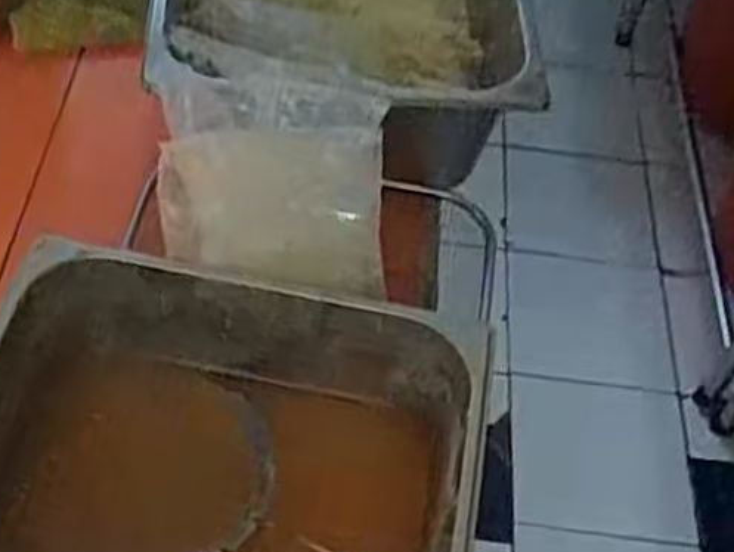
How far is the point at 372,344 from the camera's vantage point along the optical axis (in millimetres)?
694

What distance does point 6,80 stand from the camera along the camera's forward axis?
988 millimetres

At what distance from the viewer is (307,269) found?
701 millimetres

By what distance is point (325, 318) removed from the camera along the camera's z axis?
688 mm

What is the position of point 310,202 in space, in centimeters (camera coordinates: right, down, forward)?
(-3.8, -4.7, 66.8)

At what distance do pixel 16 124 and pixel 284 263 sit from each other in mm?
470

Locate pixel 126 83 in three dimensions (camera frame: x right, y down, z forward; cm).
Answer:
(-24.3, -19.3, 102.2)

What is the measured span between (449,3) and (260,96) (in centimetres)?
44.6

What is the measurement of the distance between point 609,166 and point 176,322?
40.2cm

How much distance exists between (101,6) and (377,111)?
392 millimetres

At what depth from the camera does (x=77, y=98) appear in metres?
1.03

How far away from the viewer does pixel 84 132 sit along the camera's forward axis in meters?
1.05

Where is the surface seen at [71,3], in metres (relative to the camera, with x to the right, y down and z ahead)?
(-0.279, -0.256, 0.958)

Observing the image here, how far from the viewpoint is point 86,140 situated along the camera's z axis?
106.1cm

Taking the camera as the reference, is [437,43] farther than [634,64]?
Yes

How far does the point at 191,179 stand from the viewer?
704 millimetres

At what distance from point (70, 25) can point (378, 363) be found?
510 mm

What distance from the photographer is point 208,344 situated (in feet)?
2.30

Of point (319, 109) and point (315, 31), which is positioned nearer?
point (319, 109)

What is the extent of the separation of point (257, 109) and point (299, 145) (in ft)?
0.21
